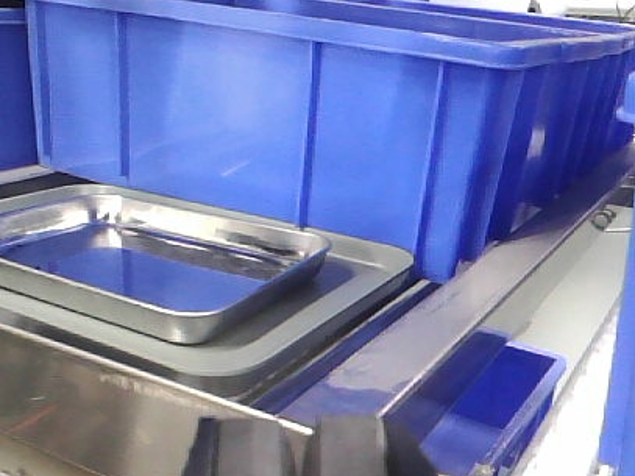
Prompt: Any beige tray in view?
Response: no

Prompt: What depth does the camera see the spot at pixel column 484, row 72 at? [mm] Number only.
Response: 505

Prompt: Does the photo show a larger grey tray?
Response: yes

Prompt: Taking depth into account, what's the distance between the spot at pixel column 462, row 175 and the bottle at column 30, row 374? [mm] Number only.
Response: not found

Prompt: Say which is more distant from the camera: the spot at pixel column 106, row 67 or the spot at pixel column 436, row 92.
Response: spot at pixel column 106, row 67

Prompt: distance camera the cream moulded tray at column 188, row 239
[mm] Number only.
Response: not found

